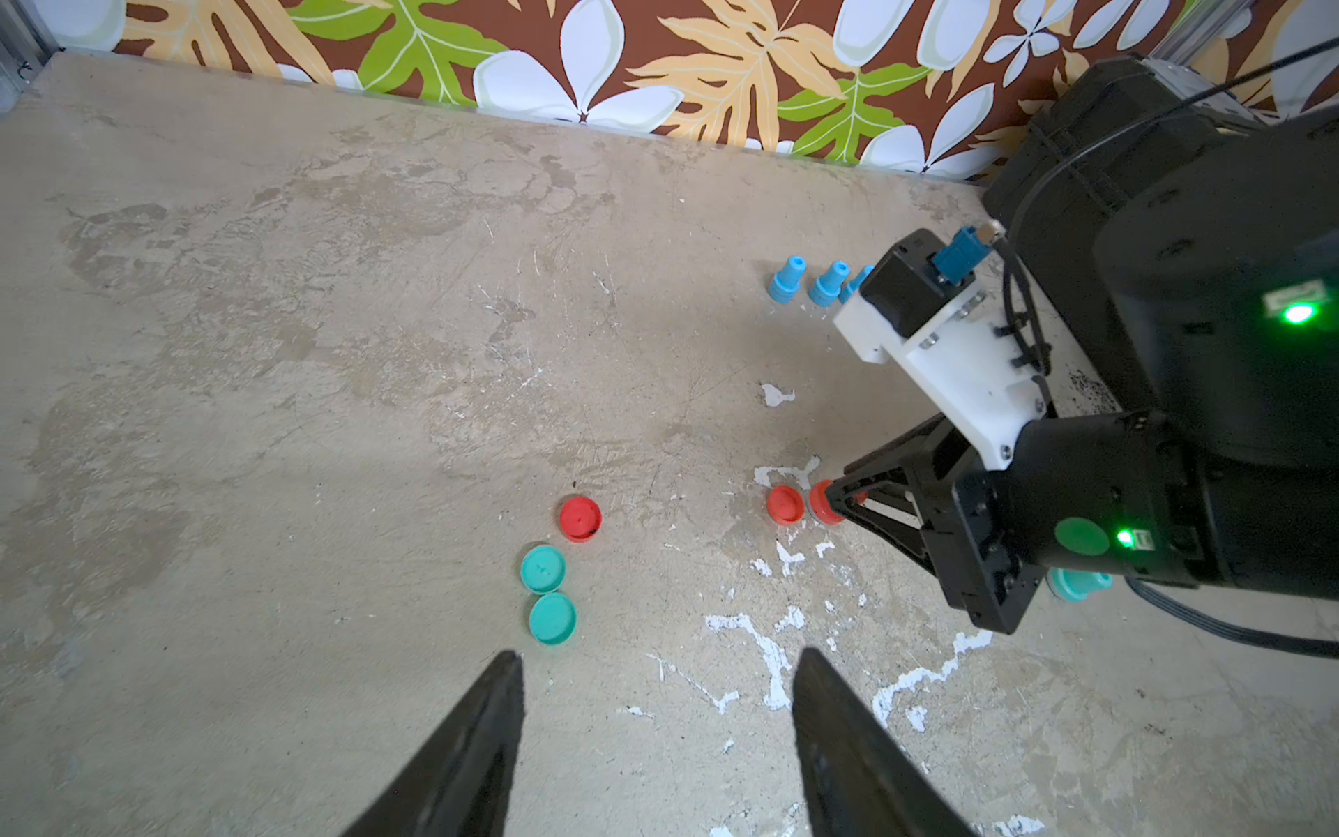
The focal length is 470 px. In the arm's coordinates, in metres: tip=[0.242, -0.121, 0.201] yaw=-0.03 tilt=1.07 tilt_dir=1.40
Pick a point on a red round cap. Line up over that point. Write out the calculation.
Red round cap: pixel (579, 518)
Where the gripper would land: (572, 717)
Gap right in the picture ≈ -0.007 m
Gap up in the picture ≈ 0.100 m
Picture right, in the arm's axes = (cos(yaw), sin(yaw)) = (cos(-0.03), sin(-0.03)) = (1.000, -0.030)
Picture up, in the arm's axes = (-sin(yaw), cos(yaw)) = (0.030, 1.000)
Move = gap right * picture right + gap up * picture up = -0.007 * (1.000, -0.030) + 0.100 * (0.030, 1.000) = (-0.004, 0.100) m
New position = tip + move = (0.242, -0.121) + (-0.004, 0.100) = (0.238, -0.021) m
Length of the move = sqrt((-0.004)^2 + 0.100^2) = 0.100 m
Already lined up (within 0.02 m)? 0.100 >= 0.02, so no
